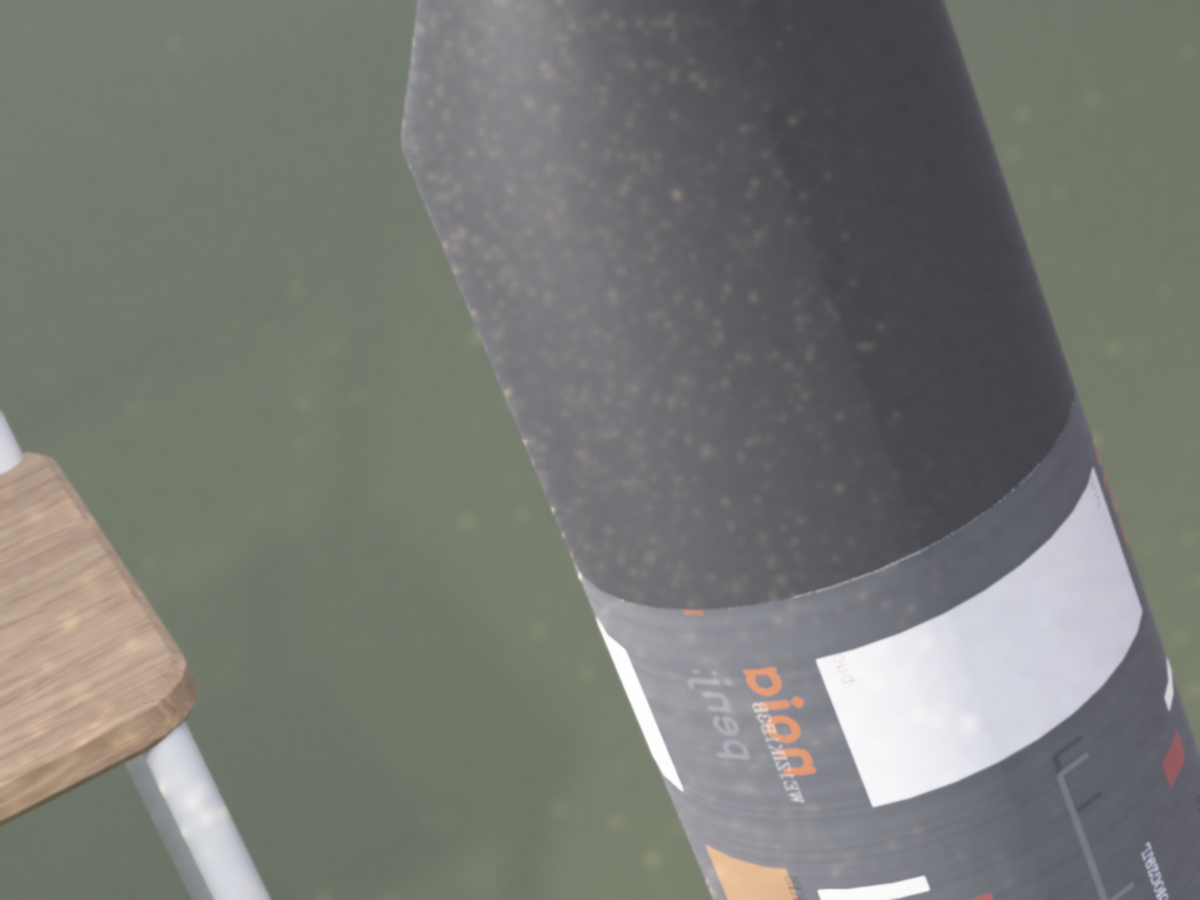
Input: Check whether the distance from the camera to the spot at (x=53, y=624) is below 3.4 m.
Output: yep
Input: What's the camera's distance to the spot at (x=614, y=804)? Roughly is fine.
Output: ~2.6 m
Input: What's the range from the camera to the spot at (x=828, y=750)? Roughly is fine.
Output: ~0.6 m
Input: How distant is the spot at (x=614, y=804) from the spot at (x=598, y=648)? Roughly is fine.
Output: ~0.2 m
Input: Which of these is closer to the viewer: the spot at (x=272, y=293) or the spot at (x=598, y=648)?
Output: the spot at (x=598, y=648)
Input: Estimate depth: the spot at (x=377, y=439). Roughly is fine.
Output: ~3.3 m
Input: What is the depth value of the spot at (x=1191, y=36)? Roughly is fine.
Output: ~3.4 m
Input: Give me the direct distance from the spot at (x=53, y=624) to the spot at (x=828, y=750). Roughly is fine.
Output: ~1.5 m
